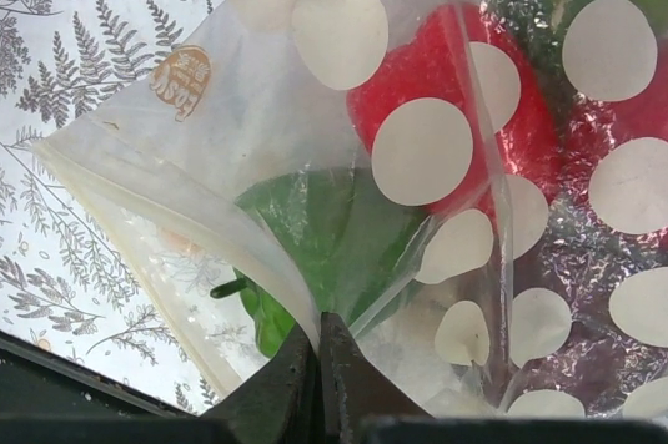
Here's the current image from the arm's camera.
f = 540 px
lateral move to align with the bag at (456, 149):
Right by 0.04 m.
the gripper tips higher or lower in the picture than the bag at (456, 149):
Lower.
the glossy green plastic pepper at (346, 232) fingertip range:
0.03 m.
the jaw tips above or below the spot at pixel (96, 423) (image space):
Above.
